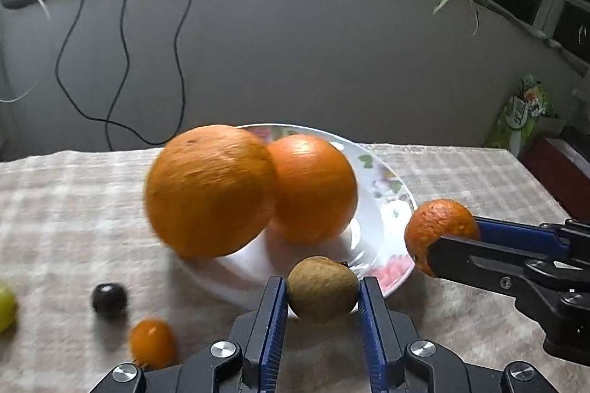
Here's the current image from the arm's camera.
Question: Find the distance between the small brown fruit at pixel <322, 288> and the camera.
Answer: Approximately 10.9 centimetres.

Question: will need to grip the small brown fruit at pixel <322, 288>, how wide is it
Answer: About 2.5 centimetres, judging by the image.

